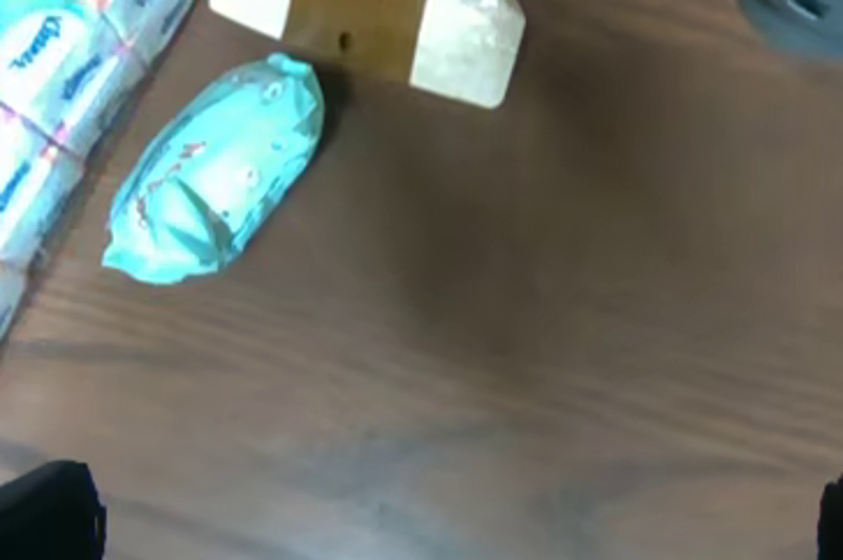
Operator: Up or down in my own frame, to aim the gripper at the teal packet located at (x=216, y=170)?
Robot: down
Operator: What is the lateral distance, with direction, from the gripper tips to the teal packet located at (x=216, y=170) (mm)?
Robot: left by 98
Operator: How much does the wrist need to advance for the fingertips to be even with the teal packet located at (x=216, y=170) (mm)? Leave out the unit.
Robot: 215
